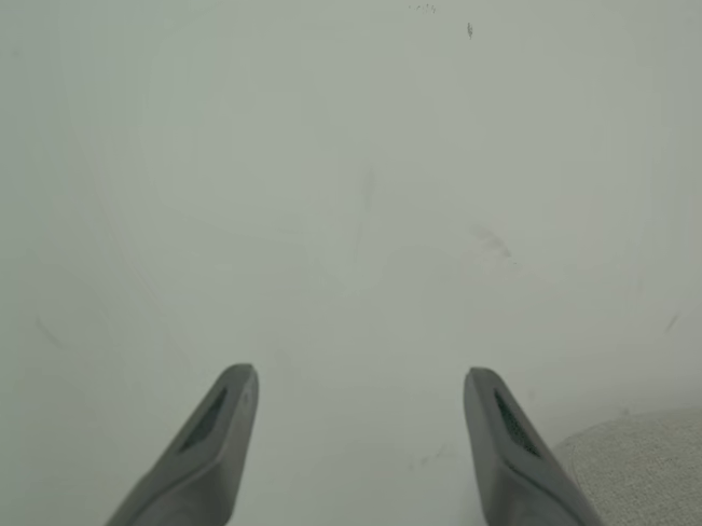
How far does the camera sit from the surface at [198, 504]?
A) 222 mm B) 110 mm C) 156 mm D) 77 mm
D
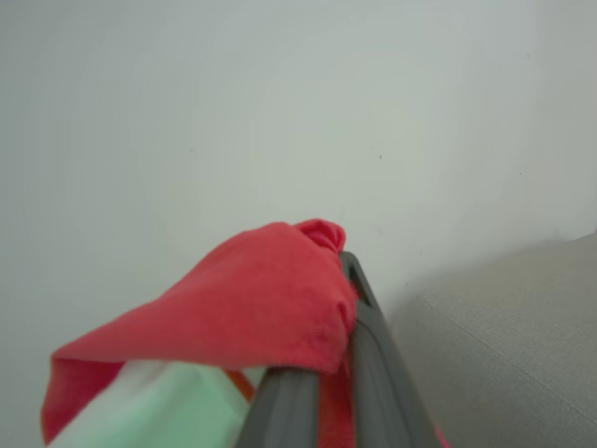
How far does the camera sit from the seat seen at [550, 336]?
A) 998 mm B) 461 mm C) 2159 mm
B
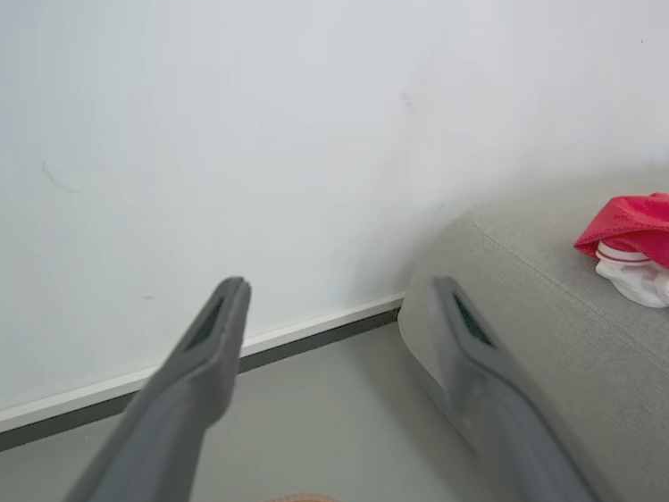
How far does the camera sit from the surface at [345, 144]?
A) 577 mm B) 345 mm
A
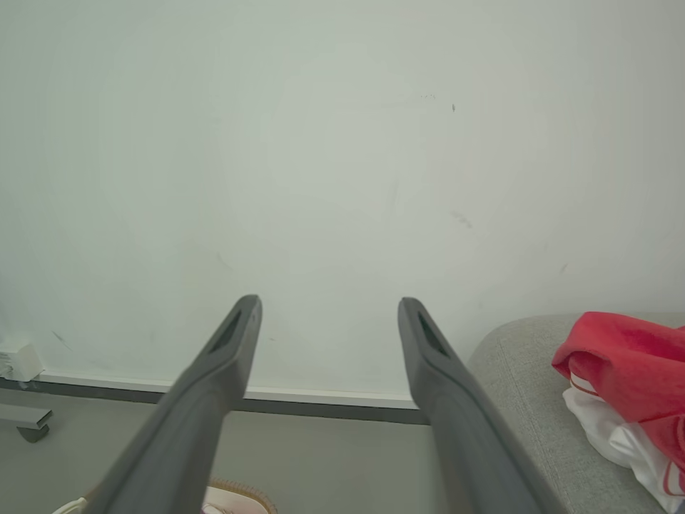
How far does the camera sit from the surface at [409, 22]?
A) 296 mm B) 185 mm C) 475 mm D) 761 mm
C
